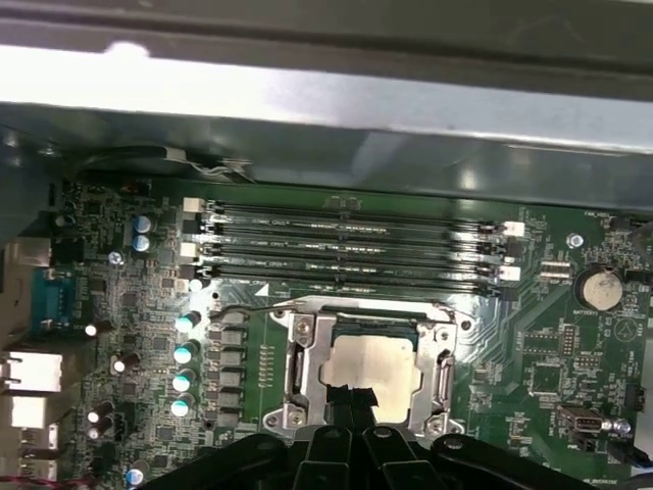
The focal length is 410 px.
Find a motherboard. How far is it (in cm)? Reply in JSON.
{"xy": [200, 308], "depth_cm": 20.4}
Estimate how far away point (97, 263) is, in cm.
20.2
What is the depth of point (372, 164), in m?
0.15
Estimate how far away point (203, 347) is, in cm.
20.5
